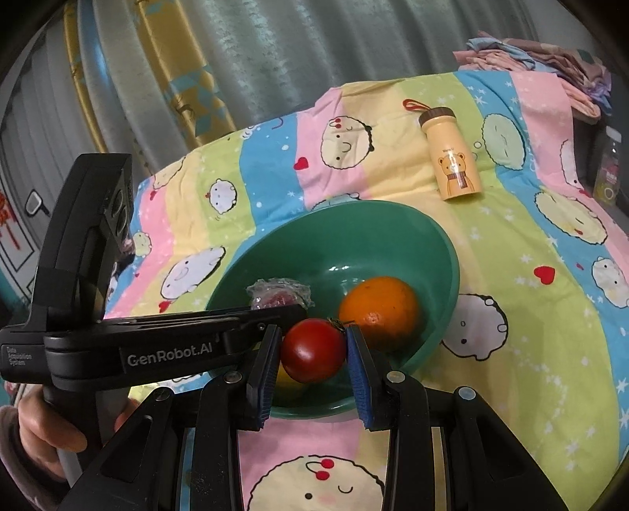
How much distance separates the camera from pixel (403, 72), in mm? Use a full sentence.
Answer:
Along the camera's viewing axis, pixel (403, 72) is 589 millimetres out.
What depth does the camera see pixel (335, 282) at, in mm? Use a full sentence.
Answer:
Pixel (335, 282) has a depth from the camera of 266 millimetres.
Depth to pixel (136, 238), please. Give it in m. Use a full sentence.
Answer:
Seen from the camera, pixel (136, 238) lies at a depth of 0.580 metres.
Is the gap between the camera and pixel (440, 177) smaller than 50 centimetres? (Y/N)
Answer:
Y.
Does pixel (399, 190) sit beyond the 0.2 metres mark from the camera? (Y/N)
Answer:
Y.
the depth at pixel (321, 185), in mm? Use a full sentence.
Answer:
The camera is separated from pixel (321, 185) by 408 millimetres.
